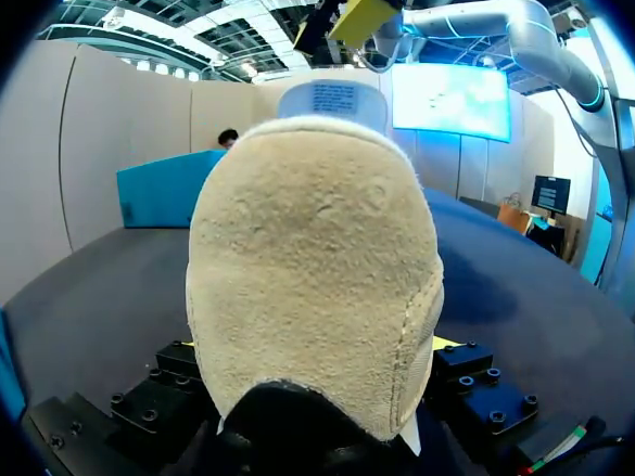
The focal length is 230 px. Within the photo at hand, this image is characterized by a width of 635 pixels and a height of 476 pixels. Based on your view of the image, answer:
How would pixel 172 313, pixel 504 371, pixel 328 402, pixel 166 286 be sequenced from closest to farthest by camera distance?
1. pixel 328 402
2. pixel 504 371
3. pixel 172 313
4. pixel 166 286

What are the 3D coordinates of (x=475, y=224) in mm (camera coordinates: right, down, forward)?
(354, -32, 426)

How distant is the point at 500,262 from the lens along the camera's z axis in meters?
0.246

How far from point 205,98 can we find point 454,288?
9.175 ft

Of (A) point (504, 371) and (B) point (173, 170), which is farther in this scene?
(B) point (173, 170)

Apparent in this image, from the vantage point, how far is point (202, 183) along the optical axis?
1.197 ft

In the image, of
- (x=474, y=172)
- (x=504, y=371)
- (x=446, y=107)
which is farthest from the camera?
(x=474, y=172)

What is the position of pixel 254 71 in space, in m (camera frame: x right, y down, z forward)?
(-1.300, -3.380, 3.615)

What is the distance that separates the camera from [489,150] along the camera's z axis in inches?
58.36

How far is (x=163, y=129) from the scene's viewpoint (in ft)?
5.403

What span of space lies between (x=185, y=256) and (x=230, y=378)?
0.916 ft

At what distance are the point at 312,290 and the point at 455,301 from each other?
0.623 feet

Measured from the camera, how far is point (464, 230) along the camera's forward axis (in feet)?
1.265

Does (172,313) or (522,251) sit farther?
(522,251)

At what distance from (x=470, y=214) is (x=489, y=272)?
1.257 feet

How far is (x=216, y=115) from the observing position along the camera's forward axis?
2177 mm

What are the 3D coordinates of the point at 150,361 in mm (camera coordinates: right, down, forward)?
(-116, 83, 109)

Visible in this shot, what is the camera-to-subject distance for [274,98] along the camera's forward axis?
7.715ft

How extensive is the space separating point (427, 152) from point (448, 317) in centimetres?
211.0

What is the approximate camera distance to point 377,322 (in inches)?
1.78

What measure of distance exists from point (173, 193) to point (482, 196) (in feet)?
7.129

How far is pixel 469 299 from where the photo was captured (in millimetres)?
179

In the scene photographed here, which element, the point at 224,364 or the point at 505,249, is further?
the point at 505,249
